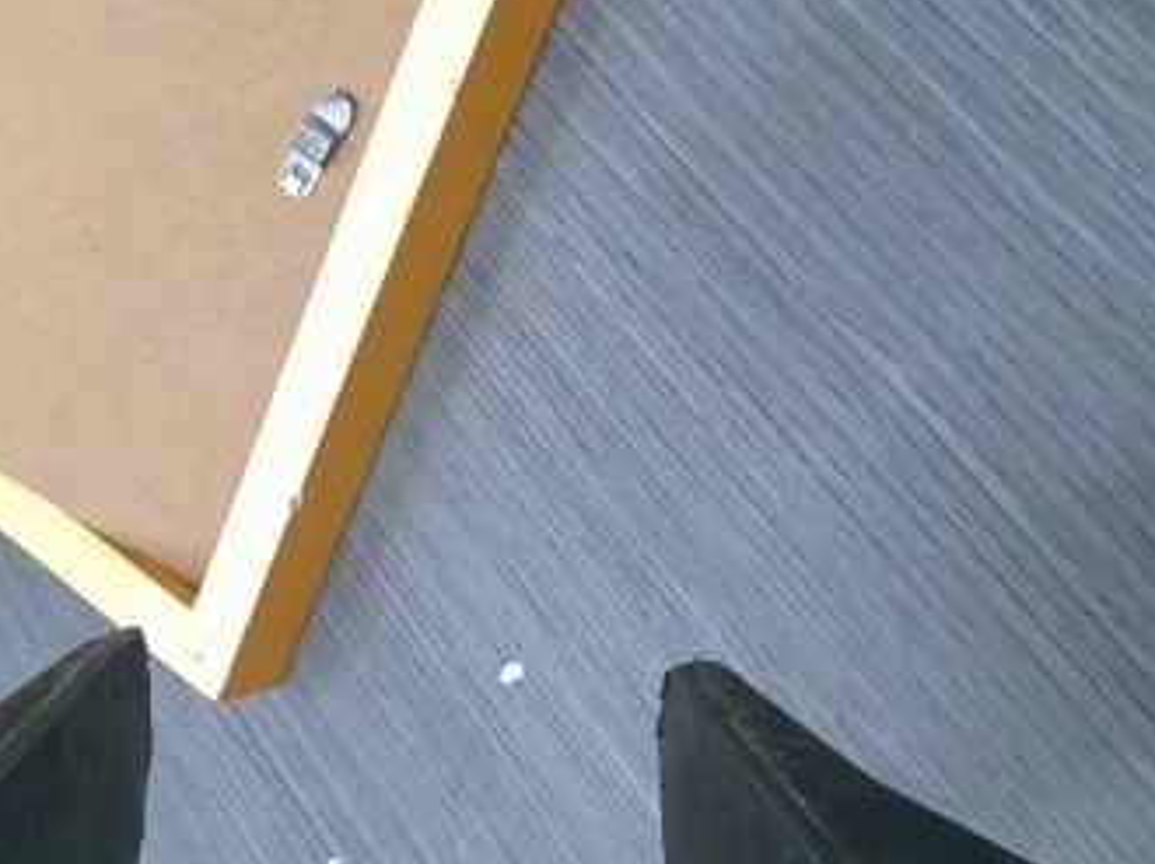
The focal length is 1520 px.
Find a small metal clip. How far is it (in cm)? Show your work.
Location: (334, 110)
Endpoints: (286, 194), (345, 91)
Apparent size = sqrt((345 - 286)**2 + (194 - 91)**2) = 119 px
True size ~ 2.3 cm
Depth = focal length * true size / apparent size = 1520 * 2.3 / 119 = 29.4 cm
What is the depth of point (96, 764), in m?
0.127
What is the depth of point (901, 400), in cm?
24.5
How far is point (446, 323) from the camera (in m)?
0.295
